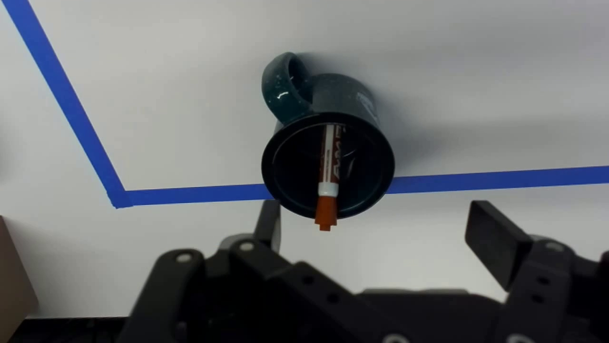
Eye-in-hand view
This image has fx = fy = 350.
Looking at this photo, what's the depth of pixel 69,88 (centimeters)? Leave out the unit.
34.2
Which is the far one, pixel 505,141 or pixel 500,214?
pixel 505,141
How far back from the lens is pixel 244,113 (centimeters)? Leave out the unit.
35.0
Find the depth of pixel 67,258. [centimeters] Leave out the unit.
49.8
